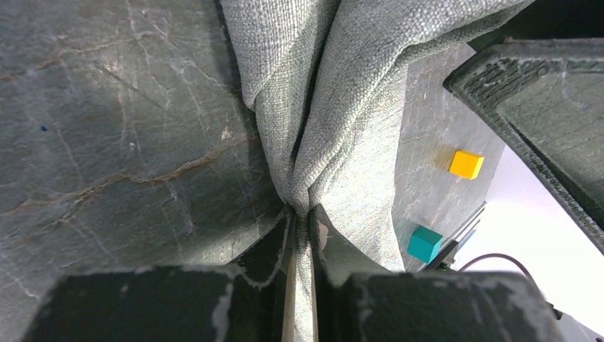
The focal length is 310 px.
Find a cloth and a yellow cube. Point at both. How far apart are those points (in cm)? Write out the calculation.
Cloth: pixel (325, 51), depth ≈ 10.8 cm
Yellow cube: pixel (466, 164), depth ≈ 34.0 cm
Difference in the image plane ≈ 17.4 cm
Depth difference = 34.0 − 10.8 = 23.2 cm
Straight-line distance = √(difference in the image plane² + depth difference²) = √(17.4² + 23.2²) = 29.0 cm
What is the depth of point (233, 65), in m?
0.102
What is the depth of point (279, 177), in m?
0.124
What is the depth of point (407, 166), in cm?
24.9
